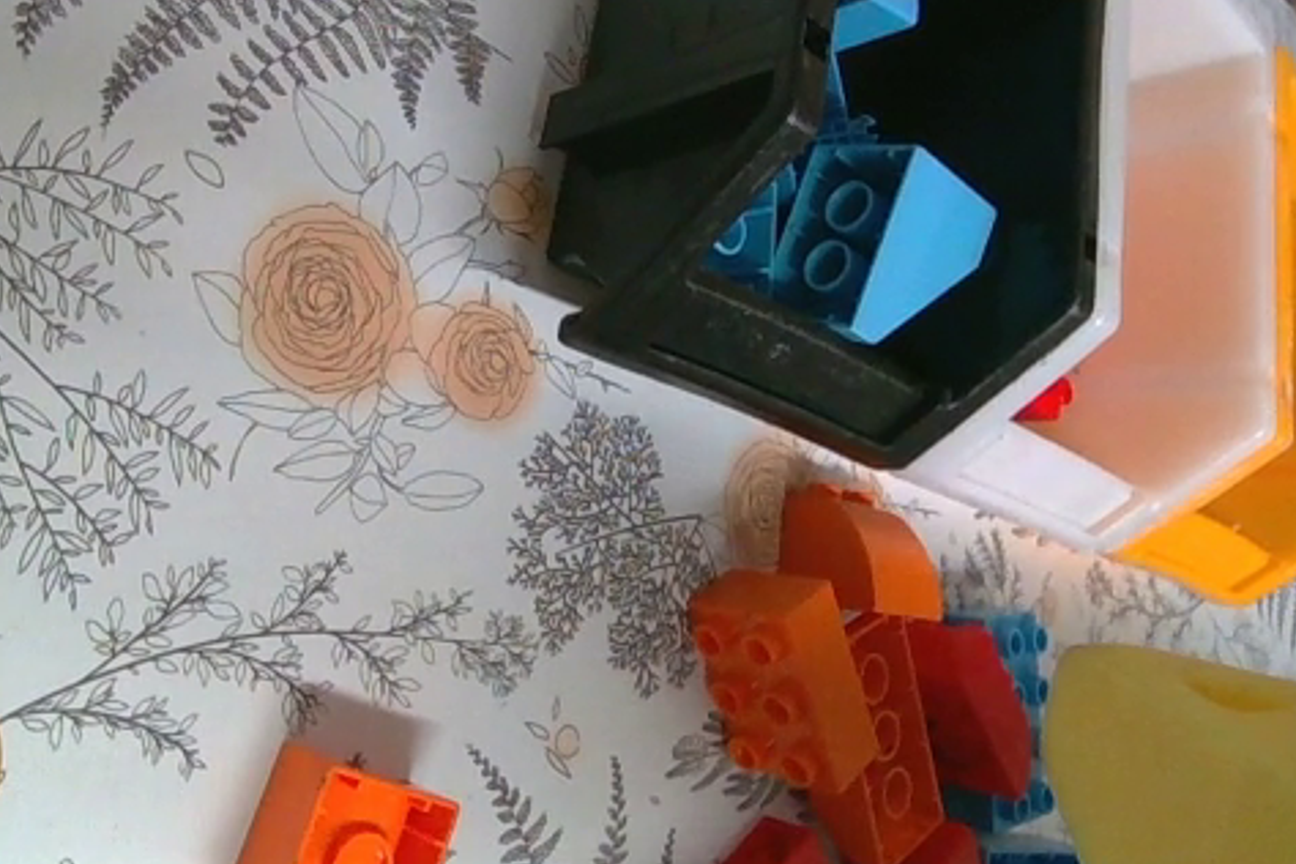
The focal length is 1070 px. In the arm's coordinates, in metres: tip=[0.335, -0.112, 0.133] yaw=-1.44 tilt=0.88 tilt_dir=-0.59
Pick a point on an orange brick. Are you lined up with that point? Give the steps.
Orange brick: at (851, 542)
Spot straight below the gripper: (92, 600)
Gap right in the image: about 0.189 m
Gap up in the image: about 0.003 m
Image right, in the arm's axes = (cos(yaw), sin(yaw)) = (cos(-1.44), sin(-1.44)) = (0.130, -0.991)
Image up, in the arm's axes = (-sin(yaw), cos(yaw)) = (0.991, 0.130)
Move = gap right * image right + gap up * image up = 0.189 * (0.130, -0.991) + 0.003 * (0.991, 0.130) = (0.028, -0.187) m
Target = tip + move = (0.335, -0.112) + (0.028, -0.187) = (0.363, -0.299) m
Distance to move = sqrt(0.028^2 + (-0.187)^2) = 0.189 m
Lined up (within 0.02 m)? 0.189 >= 0.02, so no
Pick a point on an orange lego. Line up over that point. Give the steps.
Orange lego: at (345, 848)
Spot straight below the gripper: (92, 600)
Gap right in the image: about 0.043 m
Gap up in the image: about -0.045 m
Image right, in the arm's axes = (cos(yaw), sin(yaw)) = (cos(-1.44), sin(-1.44)) = (0.130, -0.991)
Image up, in the arm's axes = (-sin(yaw), cos(yaw)) = (0.991, 0.130)
Move = gap right * image right + gap up * image up = 0.043 * (0.130, -0.991) + (-0.045) * (0.991, 0.130) = (-0.039, -0.048) m
Target = tip + move = (0.335, -0.112) + (-0.039, -0.048) = (0.296, -0.160) m
Distance to move = sqrt((-0.039)^2 + (-0.048)^2) = 0.062 m
Lined up to begin with (within 0.02 m)? 0.062 >= 0.02, so no
